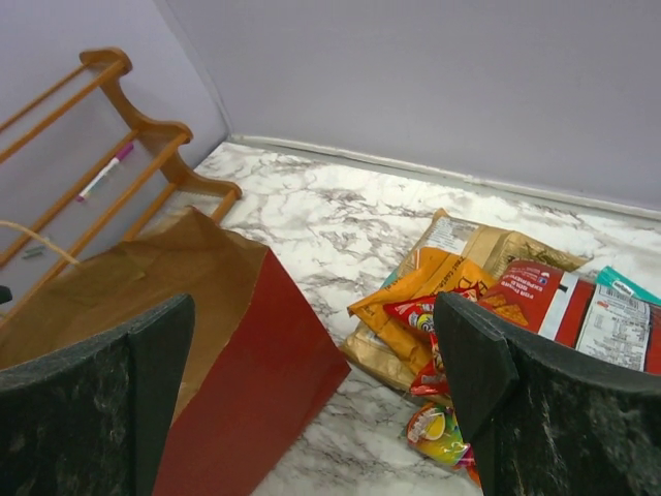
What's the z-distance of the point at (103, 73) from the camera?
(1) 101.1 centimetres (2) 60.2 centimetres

2

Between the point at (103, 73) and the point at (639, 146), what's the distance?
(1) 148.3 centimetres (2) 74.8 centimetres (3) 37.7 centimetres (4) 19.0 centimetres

2

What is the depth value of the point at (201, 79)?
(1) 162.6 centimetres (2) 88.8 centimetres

2

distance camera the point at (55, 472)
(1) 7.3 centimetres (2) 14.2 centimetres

1

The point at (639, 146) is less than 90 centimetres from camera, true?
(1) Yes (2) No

1

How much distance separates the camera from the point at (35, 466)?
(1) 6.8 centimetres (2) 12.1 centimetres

1

